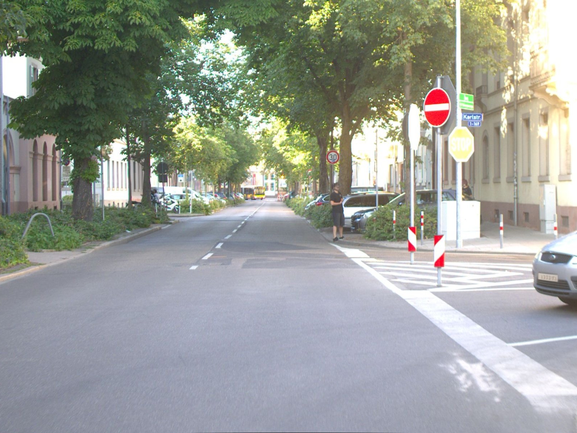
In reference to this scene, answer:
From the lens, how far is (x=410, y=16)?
32.6 meters

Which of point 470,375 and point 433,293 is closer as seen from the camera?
point 470,375

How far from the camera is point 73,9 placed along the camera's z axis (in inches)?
1363

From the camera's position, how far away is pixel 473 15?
3460 cm

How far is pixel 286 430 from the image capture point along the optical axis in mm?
7757

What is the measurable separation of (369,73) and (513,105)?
6412 millimetres

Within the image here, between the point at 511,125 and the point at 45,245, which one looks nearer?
the point at 45,245

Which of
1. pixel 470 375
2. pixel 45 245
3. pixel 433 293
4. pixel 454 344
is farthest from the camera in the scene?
pixel 45 245

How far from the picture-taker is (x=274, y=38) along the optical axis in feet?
131

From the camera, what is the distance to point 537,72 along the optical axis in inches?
1621

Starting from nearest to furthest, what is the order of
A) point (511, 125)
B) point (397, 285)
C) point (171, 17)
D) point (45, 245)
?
1. point (397, 285)
2. point (45, 245)
3. point (171, 17)
4. point (511, 125)

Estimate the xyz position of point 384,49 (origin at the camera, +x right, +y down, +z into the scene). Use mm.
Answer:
(3010, -5179, 38707)

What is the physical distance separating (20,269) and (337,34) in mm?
18076

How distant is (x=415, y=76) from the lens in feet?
121

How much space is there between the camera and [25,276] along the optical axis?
75.6 ft

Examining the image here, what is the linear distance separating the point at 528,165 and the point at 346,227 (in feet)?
23.7

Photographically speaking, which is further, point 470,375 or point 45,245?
point 45,245

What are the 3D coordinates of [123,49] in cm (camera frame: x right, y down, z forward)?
(-492, -493, 3674)

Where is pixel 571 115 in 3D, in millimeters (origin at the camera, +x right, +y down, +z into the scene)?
(8205, -2918, 35898)

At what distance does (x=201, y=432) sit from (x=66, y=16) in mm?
28259

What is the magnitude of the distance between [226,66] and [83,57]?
23334mm

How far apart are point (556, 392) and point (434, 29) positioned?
28.9 m

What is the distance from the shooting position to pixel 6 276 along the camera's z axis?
865 inches
